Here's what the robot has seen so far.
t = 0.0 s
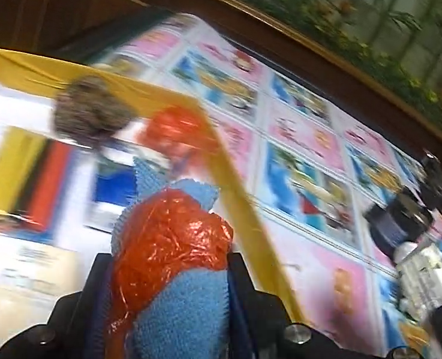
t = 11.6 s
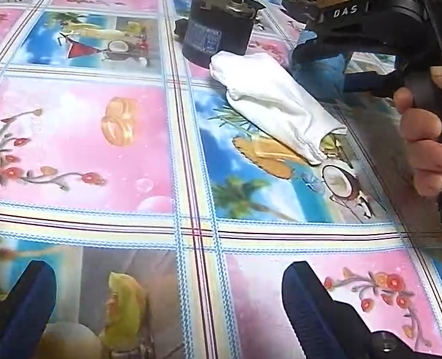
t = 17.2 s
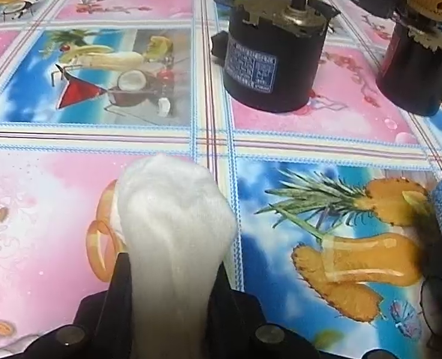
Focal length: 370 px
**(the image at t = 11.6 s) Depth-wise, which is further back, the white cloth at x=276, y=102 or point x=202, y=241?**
white cloth at x=276, y=102

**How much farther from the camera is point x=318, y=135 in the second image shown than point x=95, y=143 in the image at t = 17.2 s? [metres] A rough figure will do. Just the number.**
0.08

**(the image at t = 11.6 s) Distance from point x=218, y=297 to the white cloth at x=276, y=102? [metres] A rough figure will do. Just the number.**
0.16

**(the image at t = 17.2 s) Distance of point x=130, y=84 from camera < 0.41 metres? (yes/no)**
Yes

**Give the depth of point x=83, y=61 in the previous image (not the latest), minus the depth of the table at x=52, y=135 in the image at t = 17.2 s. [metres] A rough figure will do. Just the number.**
0.09

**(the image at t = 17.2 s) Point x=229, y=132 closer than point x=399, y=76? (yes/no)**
Yes

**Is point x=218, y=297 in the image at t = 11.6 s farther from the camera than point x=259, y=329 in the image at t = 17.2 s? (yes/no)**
Yes

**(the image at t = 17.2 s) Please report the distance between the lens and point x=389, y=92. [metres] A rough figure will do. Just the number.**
0.26

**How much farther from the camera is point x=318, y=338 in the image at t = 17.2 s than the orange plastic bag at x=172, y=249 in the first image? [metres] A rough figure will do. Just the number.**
0.03

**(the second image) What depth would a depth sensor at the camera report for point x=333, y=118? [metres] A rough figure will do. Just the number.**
0.30

